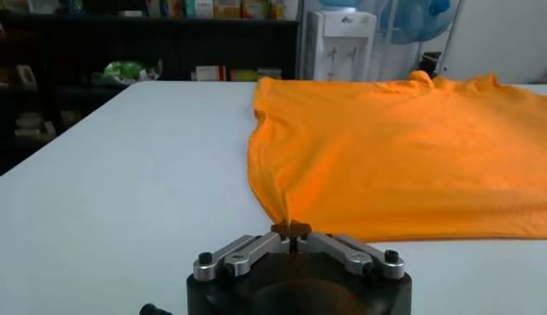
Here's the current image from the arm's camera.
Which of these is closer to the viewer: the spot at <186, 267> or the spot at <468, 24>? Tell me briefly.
That would be the spot at <186, 267>.
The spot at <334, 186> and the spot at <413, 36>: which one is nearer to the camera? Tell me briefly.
The spot at <334, 186> is in front.
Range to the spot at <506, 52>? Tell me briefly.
It's roughly 1.82 m from the lens.
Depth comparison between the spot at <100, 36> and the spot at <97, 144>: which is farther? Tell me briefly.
That would be the spot at <100, 36>.
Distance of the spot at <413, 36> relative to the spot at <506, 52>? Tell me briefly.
About 0.91 m apart.
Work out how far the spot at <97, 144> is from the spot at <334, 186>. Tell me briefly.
0.29 m
